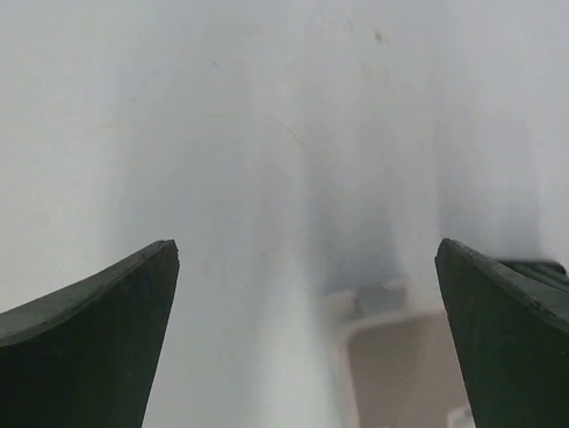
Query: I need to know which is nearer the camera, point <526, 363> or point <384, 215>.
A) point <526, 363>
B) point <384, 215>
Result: A
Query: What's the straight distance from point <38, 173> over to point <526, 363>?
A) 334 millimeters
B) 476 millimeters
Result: A
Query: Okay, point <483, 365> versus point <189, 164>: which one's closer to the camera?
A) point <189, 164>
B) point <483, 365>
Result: B
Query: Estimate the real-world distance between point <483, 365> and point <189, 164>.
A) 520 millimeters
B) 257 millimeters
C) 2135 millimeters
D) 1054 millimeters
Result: B
